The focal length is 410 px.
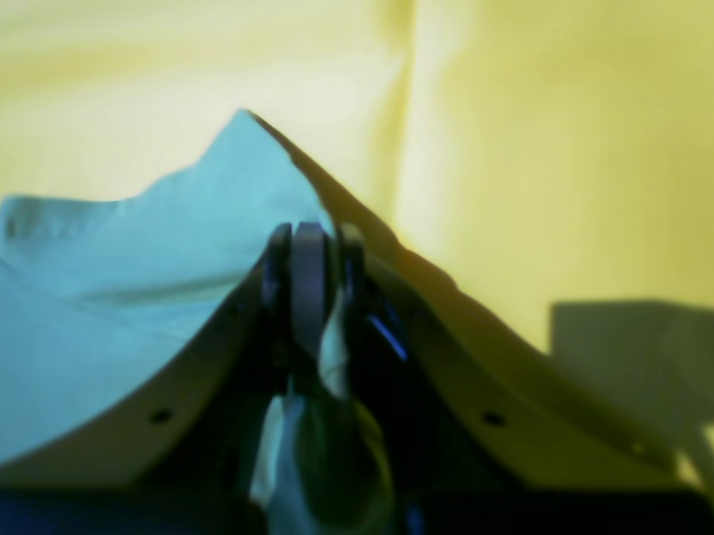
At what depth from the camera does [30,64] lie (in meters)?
0.205

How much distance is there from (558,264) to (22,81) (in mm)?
275

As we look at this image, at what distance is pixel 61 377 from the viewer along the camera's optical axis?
0.513ft

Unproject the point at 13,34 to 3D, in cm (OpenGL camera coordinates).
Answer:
(-19.4, 13.2, -21.2)

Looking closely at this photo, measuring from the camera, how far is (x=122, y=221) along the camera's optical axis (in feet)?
0.521

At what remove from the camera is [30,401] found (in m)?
0.158

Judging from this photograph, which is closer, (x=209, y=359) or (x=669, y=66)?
(x=209, y=359)

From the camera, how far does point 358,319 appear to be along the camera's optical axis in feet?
0.317

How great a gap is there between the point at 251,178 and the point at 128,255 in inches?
2.32

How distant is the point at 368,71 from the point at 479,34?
4.2 centimetres

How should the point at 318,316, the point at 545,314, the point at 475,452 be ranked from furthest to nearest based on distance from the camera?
the point at 545,314, the point at 318,316, the point at 475,452

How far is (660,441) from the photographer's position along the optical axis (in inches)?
5.04

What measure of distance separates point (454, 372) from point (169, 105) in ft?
0.581

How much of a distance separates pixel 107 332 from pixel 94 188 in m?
0.074

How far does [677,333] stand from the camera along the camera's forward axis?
13.3 cm

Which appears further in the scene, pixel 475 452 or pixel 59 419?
pixel 59 419

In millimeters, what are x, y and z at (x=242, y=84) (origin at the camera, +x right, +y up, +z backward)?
(-50, 79, -173)

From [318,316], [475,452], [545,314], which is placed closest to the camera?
[475,452]

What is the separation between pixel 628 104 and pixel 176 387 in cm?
16.6

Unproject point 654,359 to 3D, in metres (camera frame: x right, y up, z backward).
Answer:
(0.091, -0.028, -0.133)

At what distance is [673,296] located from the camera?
0.136 m

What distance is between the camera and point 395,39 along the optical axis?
0.523 feet

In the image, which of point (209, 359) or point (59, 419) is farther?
point (59, 419)
